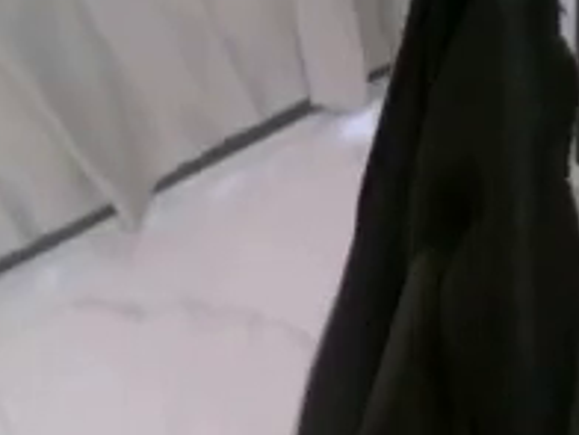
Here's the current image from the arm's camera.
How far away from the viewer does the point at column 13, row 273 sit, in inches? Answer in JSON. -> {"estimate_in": 64.3}
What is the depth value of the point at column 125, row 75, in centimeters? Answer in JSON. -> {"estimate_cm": 154.5}
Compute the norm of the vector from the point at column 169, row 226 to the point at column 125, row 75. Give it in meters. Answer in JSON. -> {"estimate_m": 0.252}
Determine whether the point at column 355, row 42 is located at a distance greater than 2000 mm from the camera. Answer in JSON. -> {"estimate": false}
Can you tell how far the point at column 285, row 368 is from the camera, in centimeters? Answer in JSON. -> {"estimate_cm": 140.0}
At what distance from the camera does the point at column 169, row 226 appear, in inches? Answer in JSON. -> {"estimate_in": 63.8}
